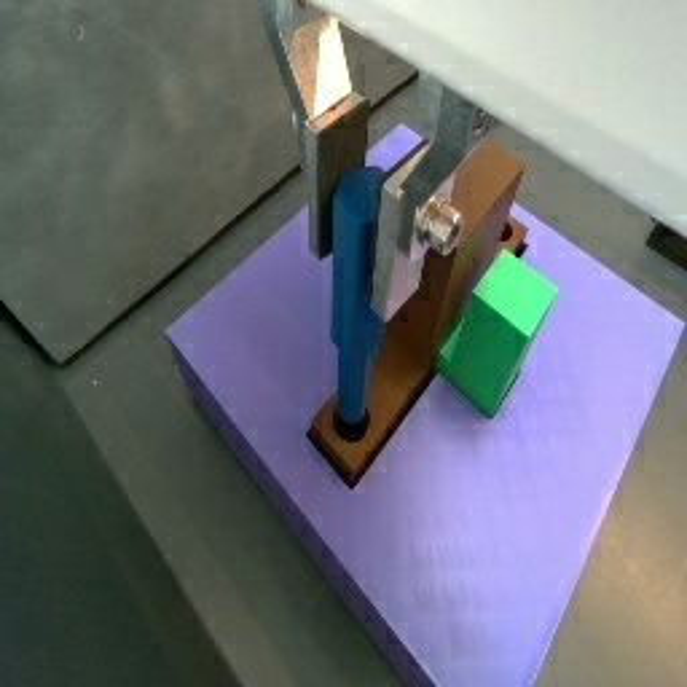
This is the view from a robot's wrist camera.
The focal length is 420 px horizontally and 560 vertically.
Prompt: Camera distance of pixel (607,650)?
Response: approximately 227 mm

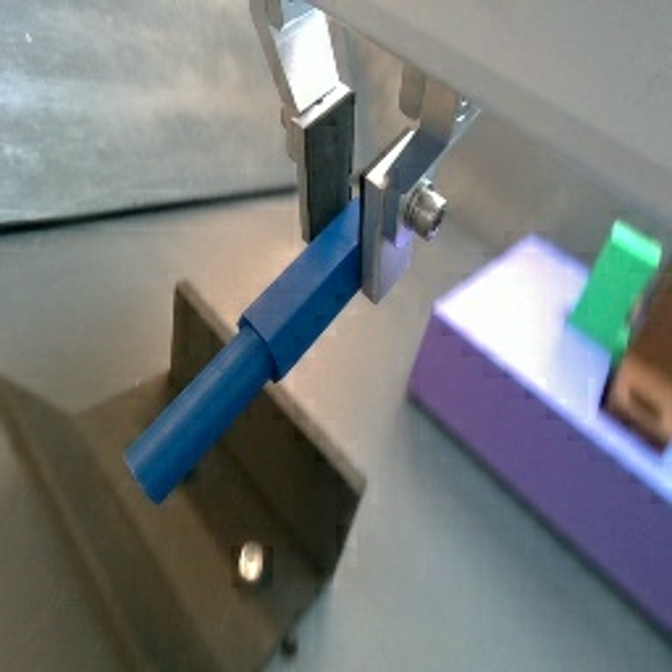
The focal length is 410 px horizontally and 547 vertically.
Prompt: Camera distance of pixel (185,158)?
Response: approximately 369 mm

